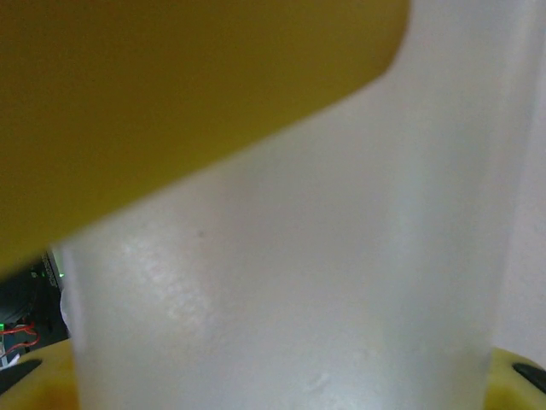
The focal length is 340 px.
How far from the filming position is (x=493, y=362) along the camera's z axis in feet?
0.21

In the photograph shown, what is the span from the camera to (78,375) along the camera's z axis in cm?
6.0

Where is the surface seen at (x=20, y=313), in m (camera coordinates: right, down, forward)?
(-0.251, 0.109, 0.333)

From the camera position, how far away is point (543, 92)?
187 mm

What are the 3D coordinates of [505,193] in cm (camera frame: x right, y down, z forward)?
(13.2, -0.7, 18.7)

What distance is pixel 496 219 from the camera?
186 mm

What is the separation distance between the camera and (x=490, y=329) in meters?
0.18

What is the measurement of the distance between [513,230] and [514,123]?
2.41 inches

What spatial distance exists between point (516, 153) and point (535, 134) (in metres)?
0.01

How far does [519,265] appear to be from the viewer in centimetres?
17.8

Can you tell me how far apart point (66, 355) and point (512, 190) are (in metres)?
0.22

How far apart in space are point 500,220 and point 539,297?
4.3cm

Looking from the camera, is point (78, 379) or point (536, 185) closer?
point (78, 379)

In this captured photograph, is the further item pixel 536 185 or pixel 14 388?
pixel 536 185

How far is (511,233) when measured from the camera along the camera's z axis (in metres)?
0.18

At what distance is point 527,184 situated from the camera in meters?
0.18

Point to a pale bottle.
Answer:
[299,256]
